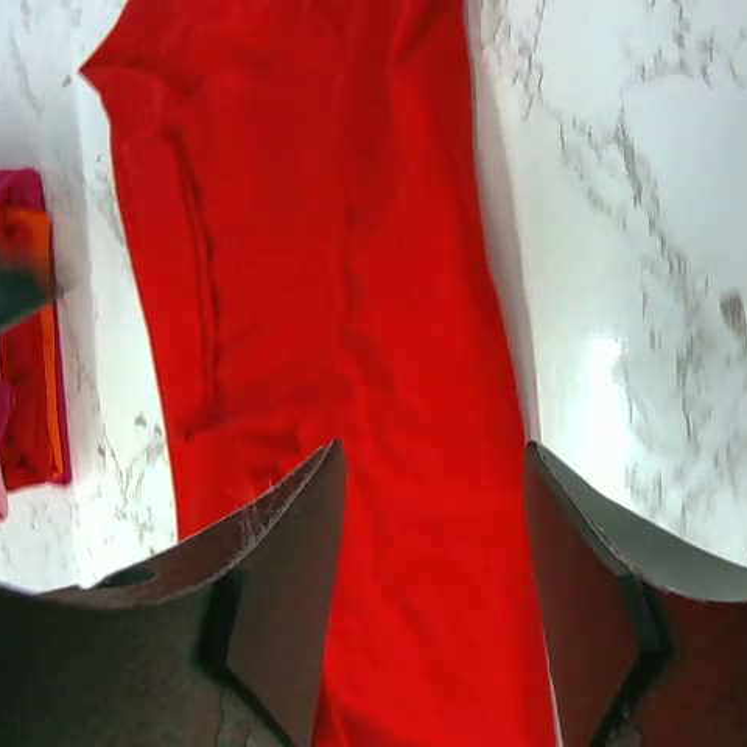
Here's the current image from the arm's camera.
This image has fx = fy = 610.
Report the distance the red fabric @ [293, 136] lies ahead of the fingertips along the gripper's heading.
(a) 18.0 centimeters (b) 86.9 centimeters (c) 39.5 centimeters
(a)
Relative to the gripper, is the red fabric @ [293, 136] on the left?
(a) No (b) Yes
(b)
